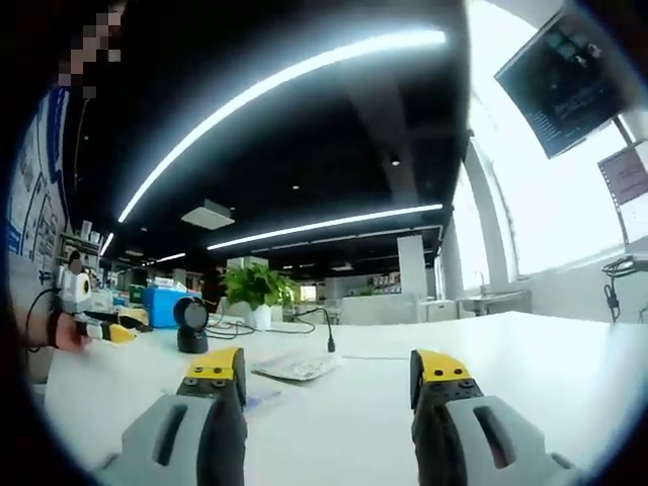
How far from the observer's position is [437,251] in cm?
582.7

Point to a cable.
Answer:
(330, 344)

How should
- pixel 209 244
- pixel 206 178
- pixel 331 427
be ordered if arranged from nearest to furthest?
pixel 331 427
pixel 206 178
pixel 209 244

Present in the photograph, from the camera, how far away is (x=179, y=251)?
5.13m

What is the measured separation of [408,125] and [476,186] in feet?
3.76

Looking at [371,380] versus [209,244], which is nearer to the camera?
[371,380]

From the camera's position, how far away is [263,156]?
2.63 m

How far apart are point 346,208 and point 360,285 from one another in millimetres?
2230

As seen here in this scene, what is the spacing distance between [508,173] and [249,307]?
2.30 meters

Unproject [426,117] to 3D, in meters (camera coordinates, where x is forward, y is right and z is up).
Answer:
(2.047, 1.073, 1.579)

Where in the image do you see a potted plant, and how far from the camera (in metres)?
(253, 289), 0.888 metres

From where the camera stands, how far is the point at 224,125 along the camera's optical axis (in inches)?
78.30

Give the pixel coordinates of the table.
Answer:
(527, 354)

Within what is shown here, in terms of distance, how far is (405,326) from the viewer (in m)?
0.88

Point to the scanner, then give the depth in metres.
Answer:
(190, 325), 0.391 metres

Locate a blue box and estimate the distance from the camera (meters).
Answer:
[163, 304], 0.562 meters

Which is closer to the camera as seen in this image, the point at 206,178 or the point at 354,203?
the point at 206,178

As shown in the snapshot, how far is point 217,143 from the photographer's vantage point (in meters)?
2.24

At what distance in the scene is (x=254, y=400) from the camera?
0.21m

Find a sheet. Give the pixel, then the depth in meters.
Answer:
[293,367], 0.353 meters

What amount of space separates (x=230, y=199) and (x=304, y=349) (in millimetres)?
3719

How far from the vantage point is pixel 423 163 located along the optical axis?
2839mm

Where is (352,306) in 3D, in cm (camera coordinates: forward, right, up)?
(120.3, 9.3, -32.1)
